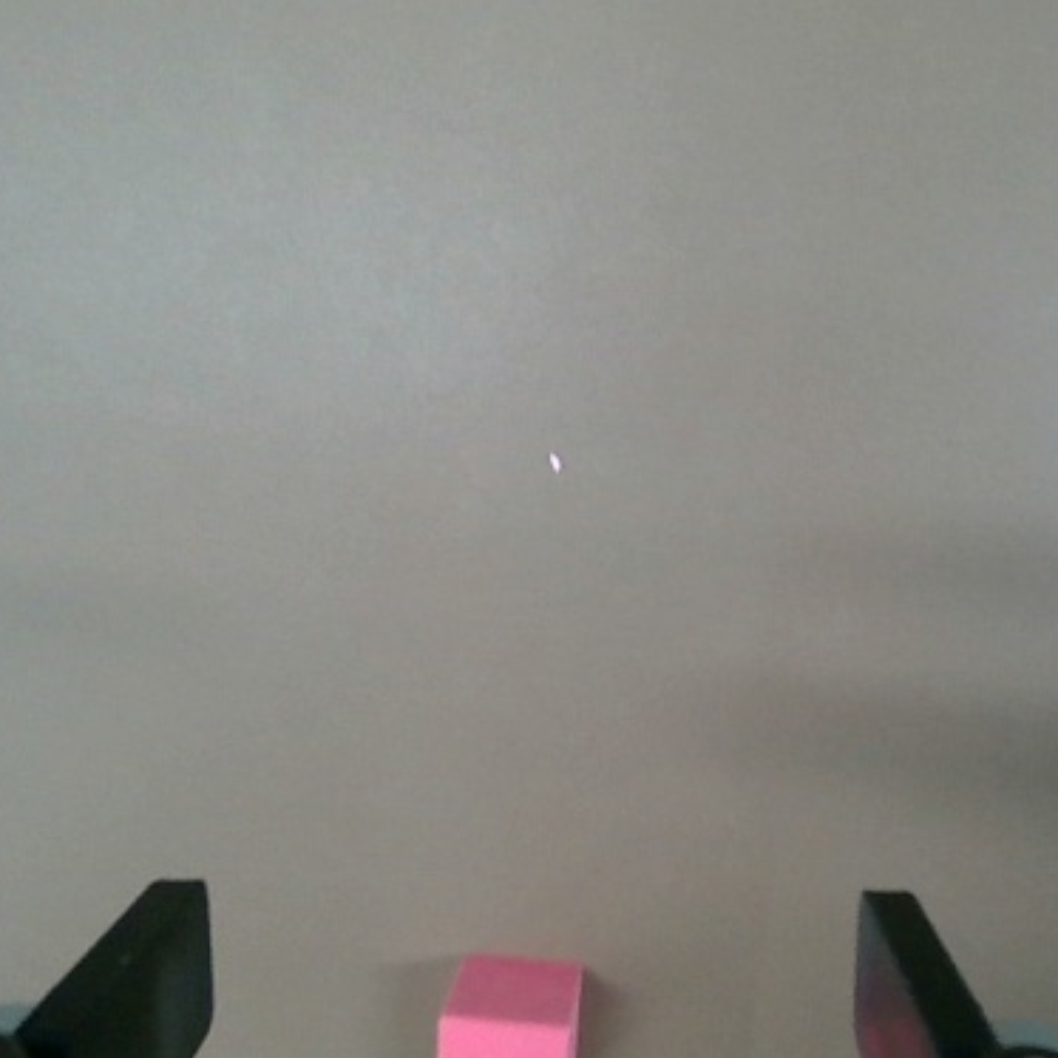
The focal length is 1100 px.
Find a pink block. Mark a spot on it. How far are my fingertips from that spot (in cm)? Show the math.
Where the fingertips would meet: pixel (535, 947), depth ≈ 16.4 cm
Pink block: pixel (511, 1014), depth ≈ 50.9 cm
Forward = object depth - fingertip depth = 50.9 - 16.4 = 34.5 cm
Right of the fingertips ≈ -3.3 cm
Down from the fingertips ≈ 16.2 cm
Distance = sqrt(forward^2 + right^2 + down^2) = sqrt(34.5^2 + (-3.3)^2 + 16.2^2) = 38.3 cm
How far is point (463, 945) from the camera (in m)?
0.559
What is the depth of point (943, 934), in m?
0.542
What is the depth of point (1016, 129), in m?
0.491
